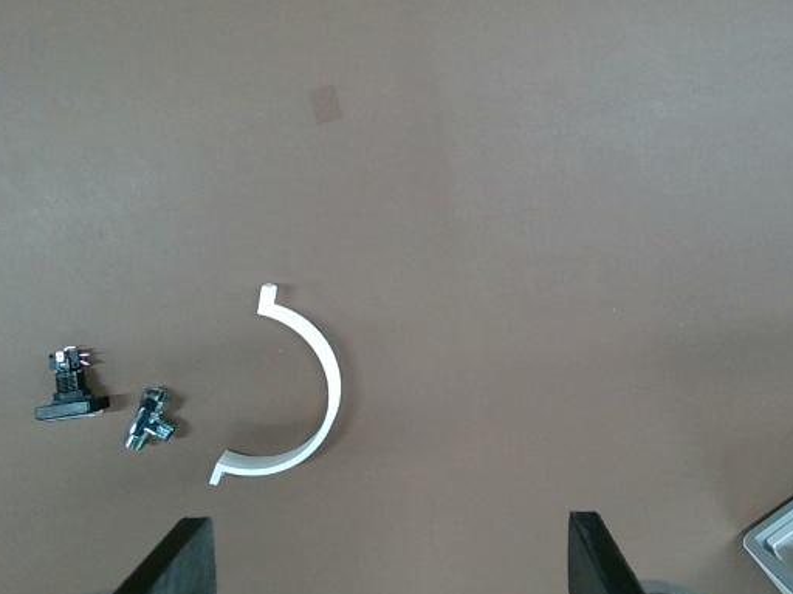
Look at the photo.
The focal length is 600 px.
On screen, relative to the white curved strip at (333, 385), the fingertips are lower.
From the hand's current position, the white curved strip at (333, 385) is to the left.
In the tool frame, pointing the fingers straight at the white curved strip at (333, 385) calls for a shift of 3 inches left and 2 inches down.
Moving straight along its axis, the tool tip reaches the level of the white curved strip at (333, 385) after 15 inches.
